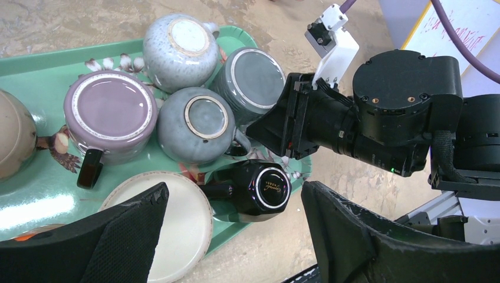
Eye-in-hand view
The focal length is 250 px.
my fingertips and the speckled pale mug at pixel 179,45: how far apart? Reply in plain English. Answer: Distance from the fingertips to the speckled pale mug at pixel 179,45: 22.3 cm.
Tell me whether the lilac mug at pixel 109,103 is left or right of the end effector. Use a full sentence. Answer: The lilac mug at pixel 109,103 is positioned to the gripper's left.
whats the distance to the green flowered tray at pixel 44,200 from the gripper fingers
Use a full sentence. Answer: The green flowered tray at pixel 44,200 sits 25.4 cm from the gripper's fingertips.
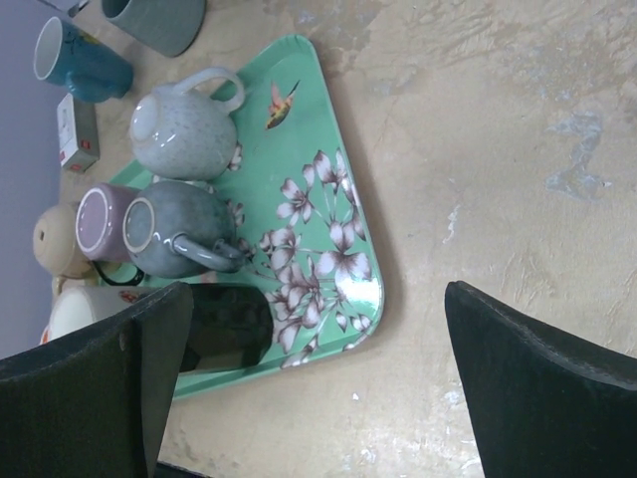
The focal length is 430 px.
my fingertips and the green tray at pixel 287,184: how far apart? Reply in plain English. Answer: Distance from the fingertips to the green tray at pixel 287,184: 28.0 cm.
Tell me whether the grey mug at pixel 178,229 is left or right of the end effector. Use a full sentence. Answer: The grey mug at pixel 178,229 is positioned to the gripper's left.
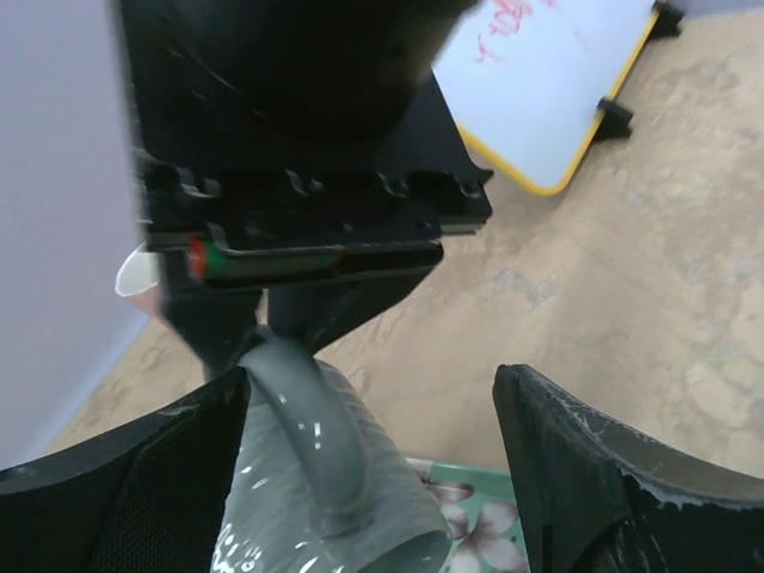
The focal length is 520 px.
my fingertips and the green flowered tray at pixel 474,492: how far apart? Reply in plain English. Answer: Distance from the fingertips to the green flowered tray at pixel 474,492: 20.6 cm.
